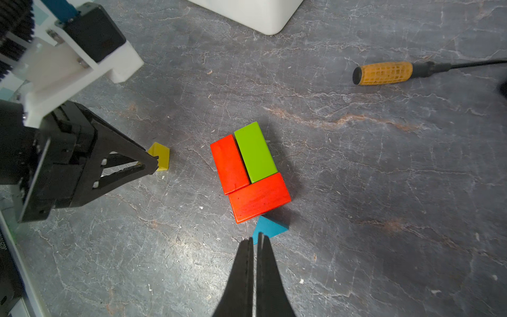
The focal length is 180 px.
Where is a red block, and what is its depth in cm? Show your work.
Pixel: (264, 195)
Edge pixels: (232, 209), (285, 186)
Size in the image = sqrt((285 - 232)^2 + (209 - 186)^2) = 58 px
Actual size ≈ 5.9 cm
Distance = focal length * actual size / size in the image = 180 * 5.9 / 58 = 18.3 cm
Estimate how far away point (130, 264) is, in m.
0.224
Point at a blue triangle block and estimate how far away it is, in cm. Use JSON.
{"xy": [272, 228], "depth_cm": 17.2}
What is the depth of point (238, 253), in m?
0.081
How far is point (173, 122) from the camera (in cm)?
26.8
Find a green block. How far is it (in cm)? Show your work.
Pixel: (257, 159)
Edge pixels: (245, 126), (264, 177)
Size in the image = sqrt((264 - 245)^2 + (177 - 126)^2) = 54 px
Actual size ≈ 6.0 cm
Distance = focal length * actual size / size in the image = 180 * 6.0 / 54 = 20.0 cm
